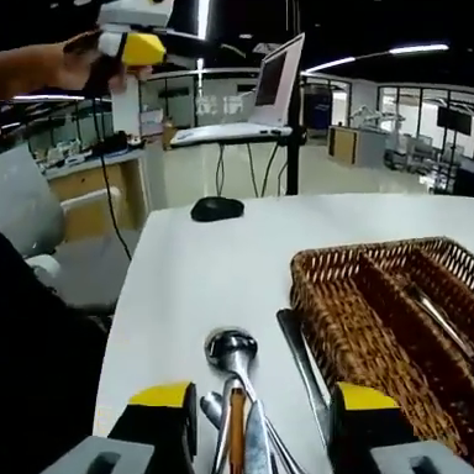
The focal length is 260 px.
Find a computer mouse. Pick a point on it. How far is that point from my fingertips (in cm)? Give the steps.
Where the fingertips would meet: pixel (282, 375), depth ~ 12.8 cm
Computer mouse: pixel (211, 209), depth ~ 45.6 cm
Ahead = object depth - fingertip depth = 45.6 - 12.8 = 32.8 cm
Right of the fingertips ~ -9.9 cm
Down from the fingertips ~ -16.4 cm
Distance = sqrt(ahead**2 + right**2 + down**2) = sqrt(32.8**2 + (-9.9)**2 + (-16.4)**2) = 38.0 cm
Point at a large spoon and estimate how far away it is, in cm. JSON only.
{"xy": [230, 348], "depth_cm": 22.0}
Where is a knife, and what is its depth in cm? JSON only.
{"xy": [258, 472], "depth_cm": 13.3}
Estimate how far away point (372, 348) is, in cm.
21.3
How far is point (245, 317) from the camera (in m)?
0.26
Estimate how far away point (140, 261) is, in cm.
35.2
